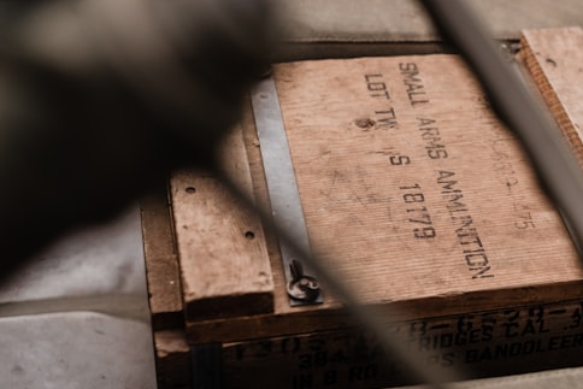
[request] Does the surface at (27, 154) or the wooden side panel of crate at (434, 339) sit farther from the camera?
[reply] The wooden side panel of crate at (434, 339).
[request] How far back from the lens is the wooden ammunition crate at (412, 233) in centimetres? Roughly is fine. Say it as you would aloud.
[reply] One hundred thirty-two centimetres.
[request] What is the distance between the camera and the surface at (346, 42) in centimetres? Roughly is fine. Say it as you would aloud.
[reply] One hundred fifty centimetres.
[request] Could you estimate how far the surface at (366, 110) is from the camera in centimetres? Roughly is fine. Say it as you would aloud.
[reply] One hundred forty-two centimetres.
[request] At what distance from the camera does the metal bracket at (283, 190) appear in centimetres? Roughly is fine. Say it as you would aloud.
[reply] One hundred thirty-two centimetres.
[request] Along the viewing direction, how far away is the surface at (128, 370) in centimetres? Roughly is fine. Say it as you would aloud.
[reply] One hundred forty-nine centimetres.
